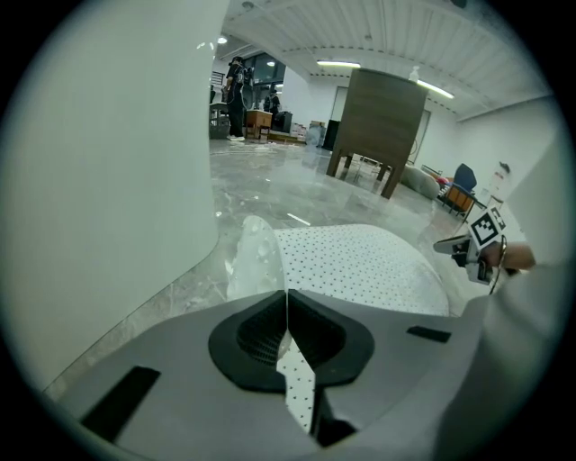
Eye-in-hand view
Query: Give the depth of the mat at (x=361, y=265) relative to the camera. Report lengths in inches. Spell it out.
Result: Eleven inches
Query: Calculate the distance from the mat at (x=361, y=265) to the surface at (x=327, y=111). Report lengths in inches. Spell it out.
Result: Two hundred thirty-two inches
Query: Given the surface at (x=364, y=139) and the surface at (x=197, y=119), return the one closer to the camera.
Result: The surface at (x=197, y=119)
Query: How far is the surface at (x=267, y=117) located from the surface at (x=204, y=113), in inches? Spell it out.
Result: One hundred fifty-six inches
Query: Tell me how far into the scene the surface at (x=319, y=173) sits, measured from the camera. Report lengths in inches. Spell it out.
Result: Thirty-five inches
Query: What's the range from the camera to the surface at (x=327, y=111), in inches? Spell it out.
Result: One hundred fifty-eight inches
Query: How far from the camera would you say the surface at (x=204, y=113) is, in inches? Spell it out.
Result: Five inches
